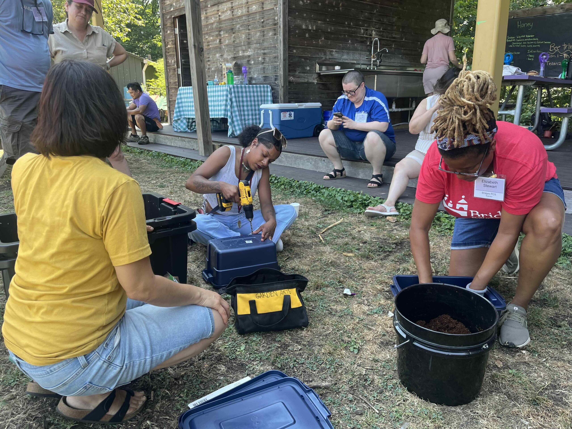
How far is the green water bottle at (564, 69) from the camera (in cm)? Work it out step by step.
Edge pixels: (566, 57), (562, 79)
Real span ≈ 29.8 cm
Span in pixels = √((566 − 562)² + (79 − 57)²) = 22 px
Focal length ≈ 400 px
Depth = focal length × real span ÷ span in pixels = 400 × 29.8 ÷ 22 = 541.8 cm
